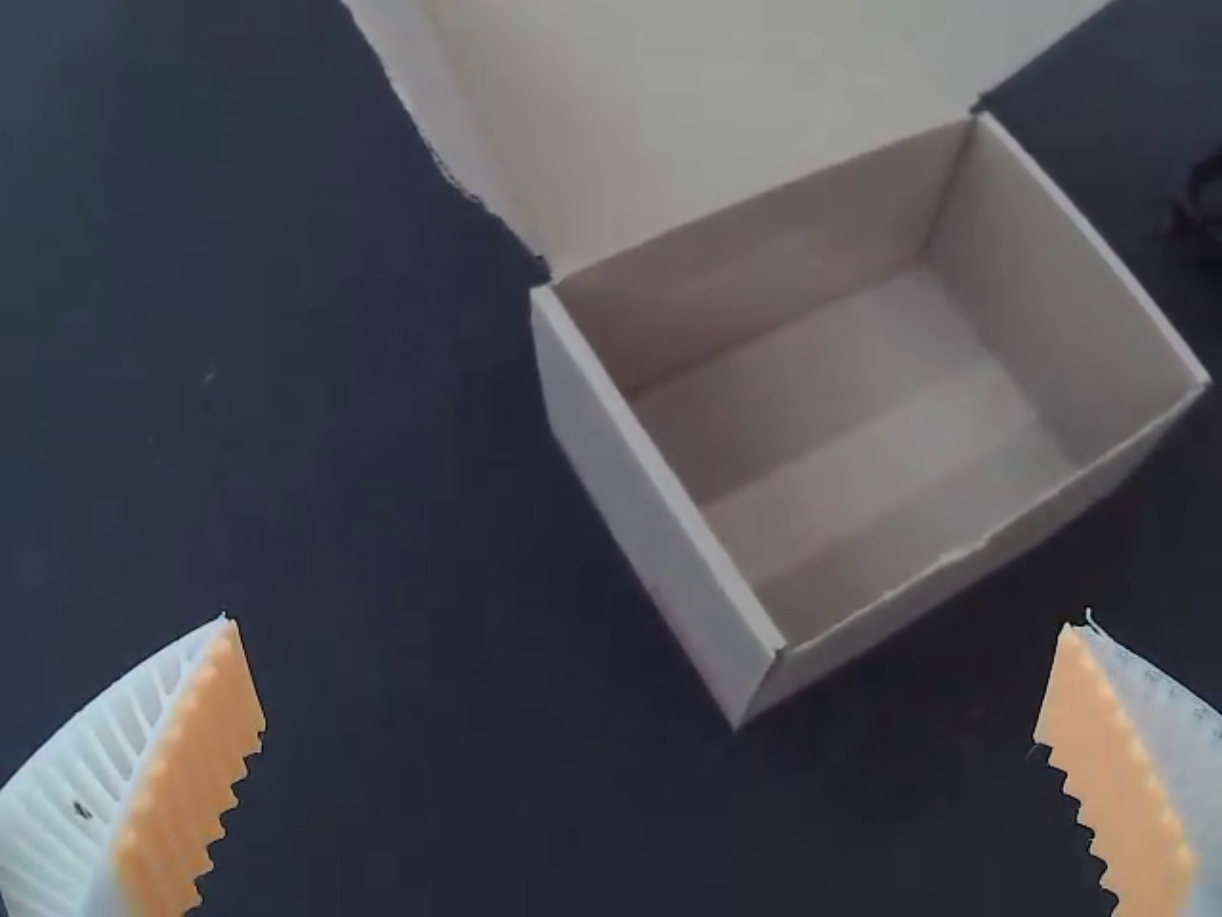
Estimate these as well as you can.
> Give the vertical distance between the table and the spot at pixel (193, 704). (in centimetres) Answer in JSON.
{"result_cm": 22.4}
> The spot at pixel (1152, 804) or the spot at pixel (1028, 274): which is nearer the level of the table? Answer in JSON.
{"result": "spot at pixel (1028, 274)"}
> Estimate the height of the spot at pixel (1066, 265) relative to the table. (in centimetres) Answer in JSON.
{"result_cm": 7.2}
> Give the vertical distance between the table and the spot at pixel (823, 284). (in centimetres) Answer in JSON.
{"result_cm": 1.8}
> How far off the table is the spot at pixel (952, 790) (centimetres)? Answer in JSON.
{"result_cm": 0.0}
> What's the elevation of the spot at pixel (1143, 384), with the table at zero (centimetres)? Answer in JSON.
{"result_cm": 6.4}
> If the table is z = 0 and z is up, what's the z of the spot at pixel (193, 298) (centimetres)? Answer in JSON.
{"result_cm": 0.0}
